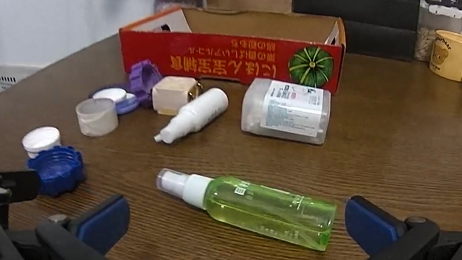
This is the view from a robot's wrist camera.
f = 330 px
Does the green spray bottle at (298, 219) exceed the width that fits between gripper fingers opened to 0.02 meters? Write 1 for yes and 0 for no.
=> 1
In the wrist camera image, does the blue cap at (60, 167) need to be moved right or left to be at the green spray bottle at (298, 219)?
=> Right
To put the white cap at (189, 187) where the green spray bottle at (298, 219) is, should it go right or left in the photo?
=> Right
